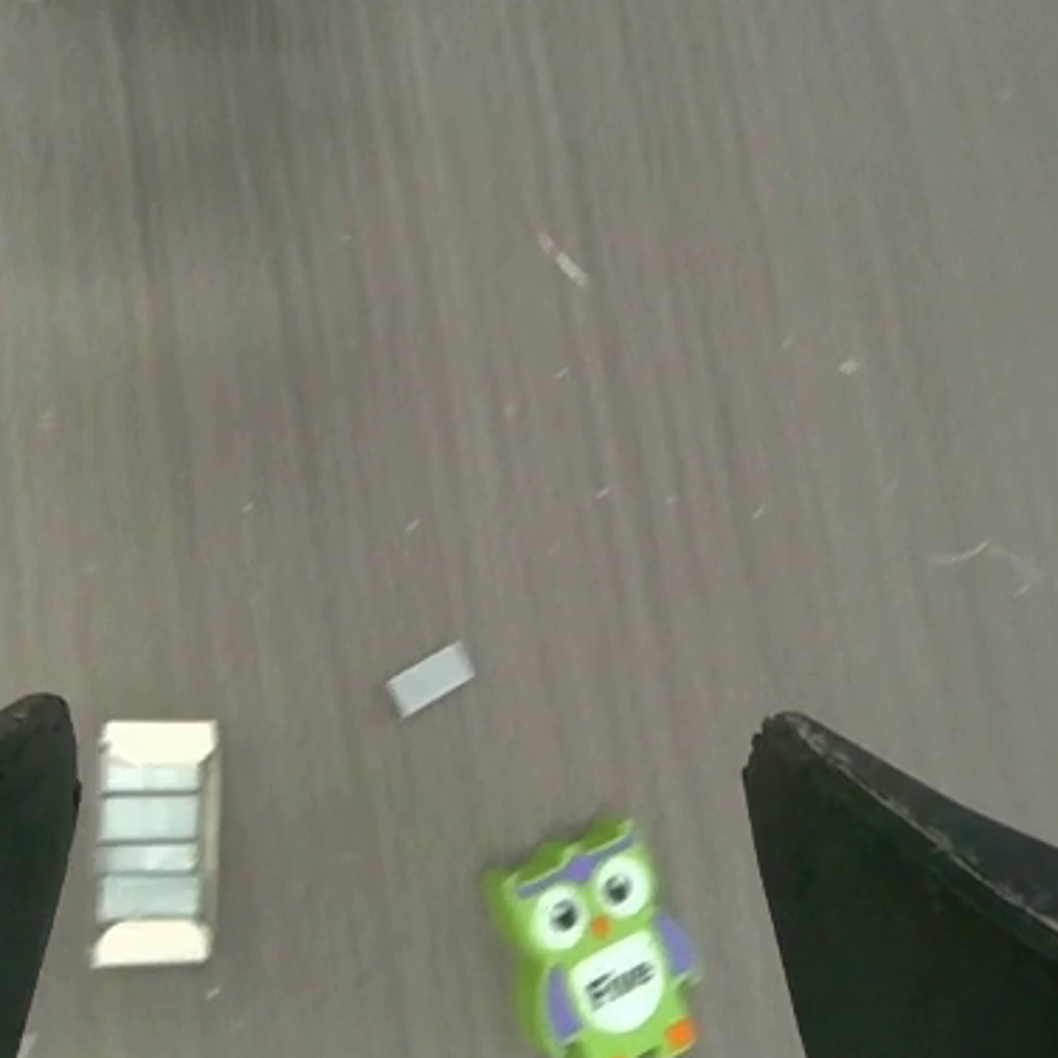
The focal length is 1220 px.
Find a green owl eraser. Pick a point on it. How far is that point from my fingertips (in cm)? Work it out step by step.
Where the fingertips would meet: at (394, 661), depth ~ 14.9 cm
Green owl eraser: at (595, 935), depth ~ 35.9 cm
Ahead = object depth - fingertip depth = 35.9 - 14.9 = 21.0 cm
Right of the fingertips ~ 5.5 cm
Down from the fingertips ~ 10.7 cm
Distance = sqrt(ahead**2 + right**2 + down**2) = sqrt(21.0**2 + 5.5**2 + 10.7**2) = 24.2 cm
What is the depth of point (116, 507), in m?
0.34
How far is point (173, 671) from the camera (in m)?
0.34
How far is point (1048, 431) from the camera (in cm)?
48.0
